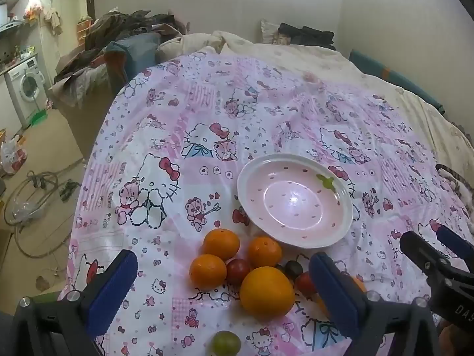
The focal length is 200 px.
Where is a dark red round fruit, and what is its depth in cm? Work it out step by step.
Location: (237, 270)
Endpoints: (227, 283), (244, 259)
Span in pixels = √((244 - 227)² + (283 - 259)²) = 29 px
True span ≈ 3.5 cm
Depth = focal length × true span / span in pixels = 200 × 3.5 / 29 = 24.1 cm
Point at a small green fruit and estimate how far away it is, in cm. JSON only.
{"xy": [225, 344], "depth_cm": 16.0}
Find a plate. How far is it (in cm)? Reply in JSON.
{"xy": [336, 236], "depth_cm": 25.3}
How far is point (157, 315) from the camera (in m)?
0.185
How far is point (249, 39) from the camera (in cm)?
128.4
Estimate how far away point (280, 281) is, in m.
0.196
